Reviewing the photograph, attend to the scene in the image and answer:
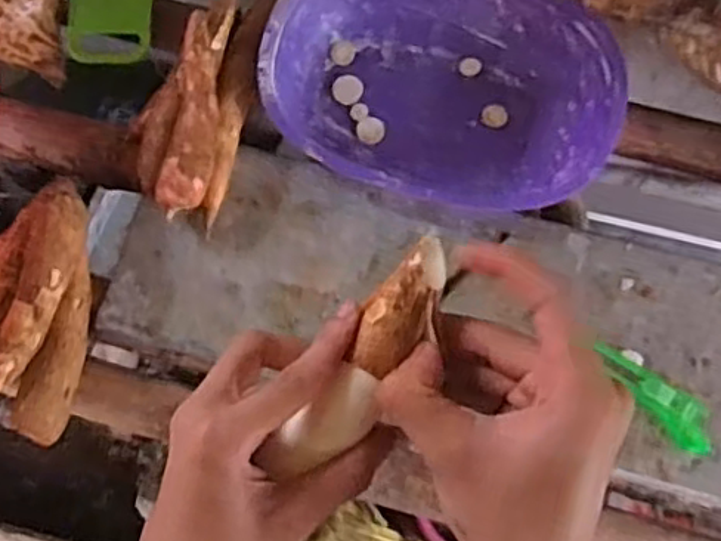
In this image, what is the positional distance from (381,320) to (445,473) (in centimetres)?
6.8

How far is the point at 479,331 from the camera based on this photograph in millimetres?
374

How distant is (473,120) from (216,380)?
1.691ft

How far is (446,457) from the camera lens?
0.35 meters

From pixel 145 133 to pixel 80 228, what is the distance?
0.13 m

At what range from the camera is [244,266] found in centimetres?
70.7

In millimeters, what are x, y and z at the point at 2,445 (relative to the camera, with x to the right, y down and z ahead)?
(-690, 338, 1504)

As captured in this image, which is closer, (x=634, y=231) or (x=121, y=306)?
(x=121, y=306)

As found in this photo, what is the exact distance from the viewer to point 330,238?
0.72 meters

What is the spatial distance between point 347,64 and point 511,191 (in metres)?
0.20

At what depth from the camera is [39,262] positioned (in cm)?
60.6

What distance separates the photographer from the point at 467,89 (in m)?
0.83

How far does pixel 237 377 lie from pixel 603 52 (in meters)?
0.53

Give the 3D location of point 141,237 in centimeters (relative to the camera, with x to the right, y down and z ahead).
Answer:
(-19.2, -2.9, 70.1)

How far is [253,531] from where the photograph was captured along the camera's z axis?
13.81 inches

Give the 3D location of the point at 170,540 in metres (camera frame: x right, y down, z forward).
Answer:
(-0.084, 0.118, 0.354)

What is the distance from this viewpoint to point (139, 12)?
2.573 ft

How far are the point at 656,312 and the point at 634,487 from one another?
0.484 feet

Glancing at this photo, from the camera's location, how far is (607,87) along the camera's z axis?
2.530 ft

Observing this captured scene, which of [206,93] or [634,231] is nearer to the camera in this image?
[206,93]
